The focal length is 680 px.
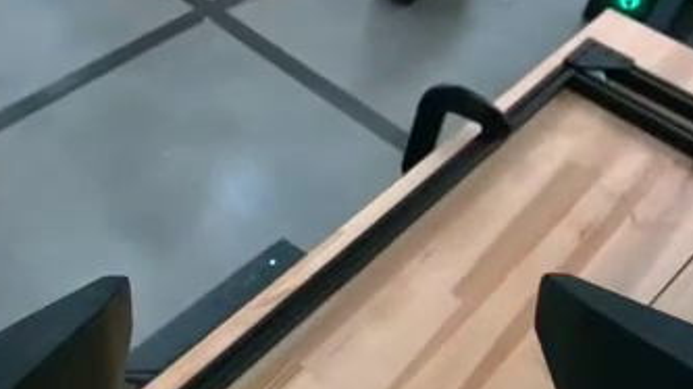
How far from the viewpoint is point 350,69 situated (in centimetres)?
211.9

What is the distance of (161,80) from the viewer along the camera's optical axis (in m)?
2.003

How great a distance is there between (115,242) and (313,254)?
113.2 cm

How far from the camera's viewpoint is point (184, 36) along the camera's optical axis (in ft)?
7.048

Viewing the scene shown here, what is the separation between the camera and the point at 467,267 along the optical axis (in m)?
0.629

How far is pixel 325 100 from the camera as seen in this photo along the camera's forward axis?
2.023 meters

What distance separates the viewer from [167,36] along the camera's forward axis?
7.020 feet

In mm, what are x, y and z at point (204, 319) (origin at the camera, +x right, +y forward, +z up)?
(-202, 944, -177)

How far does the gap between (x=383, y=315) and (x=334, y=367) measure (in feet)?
0.218

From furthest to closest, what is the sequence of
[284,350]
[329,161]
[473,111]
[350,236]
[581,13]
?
[581,13]
[329,161]
[473,111]
[350,236]
[284,350]

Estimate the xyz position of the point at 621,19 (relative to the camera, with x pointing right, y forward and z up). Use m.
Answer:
(0.352, 0.905, 0.226)

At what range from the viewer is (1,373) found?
0.223ft

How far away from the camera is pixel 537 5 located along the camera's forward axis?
7.977ft

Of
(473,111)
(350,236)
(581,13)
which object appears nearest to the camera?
(350,236)

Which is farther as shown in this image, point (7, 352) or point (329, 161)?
point (329, 161)

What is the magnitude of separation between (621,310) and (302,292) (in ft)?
1.636

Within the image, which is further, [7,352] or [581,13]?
[581,13]

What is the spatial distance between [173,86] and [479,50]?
991mm

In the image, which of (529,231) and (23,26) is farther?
(23,26)

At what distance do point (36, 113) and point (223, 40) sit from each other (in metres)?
0.632

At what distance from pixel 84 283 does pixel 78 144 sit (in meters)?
0.463

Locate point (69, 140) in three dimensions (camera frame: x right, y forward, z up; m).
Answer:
(-0.770, 1.804, 0.150)

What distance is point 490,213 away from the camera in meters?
0.673
